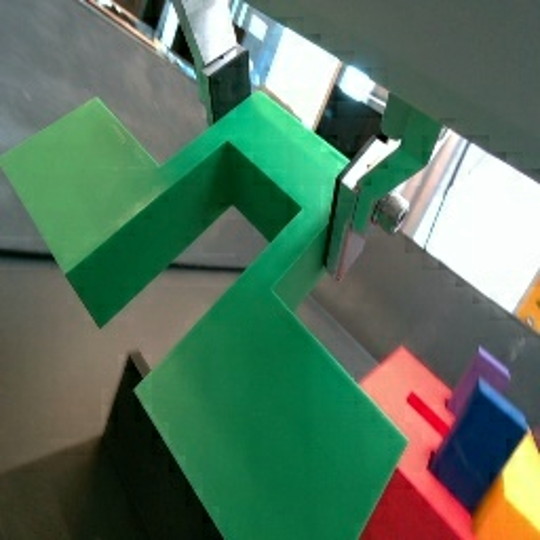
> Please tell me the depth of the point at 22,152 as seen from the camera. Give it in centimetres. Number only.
13.3
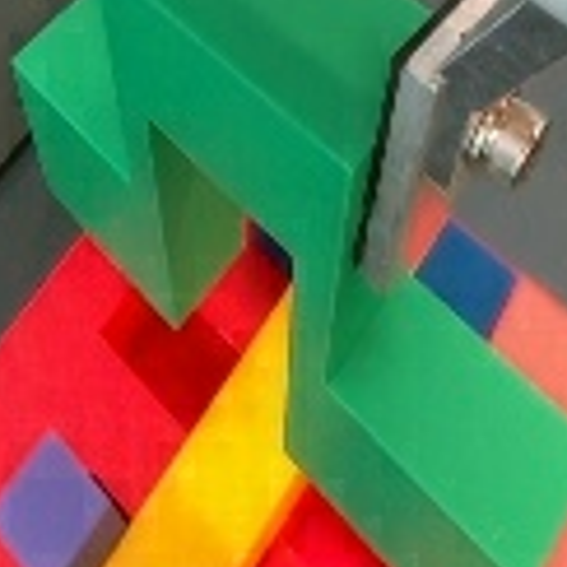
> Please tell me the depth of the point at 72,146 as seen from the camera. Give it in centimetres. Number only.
21.4
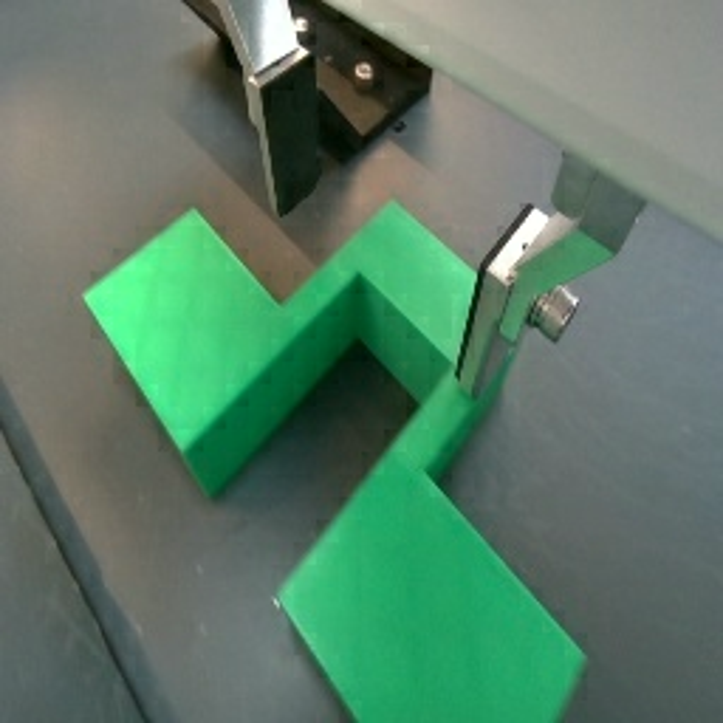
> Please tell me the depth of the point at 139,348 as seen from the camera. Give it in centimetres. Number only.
13.8
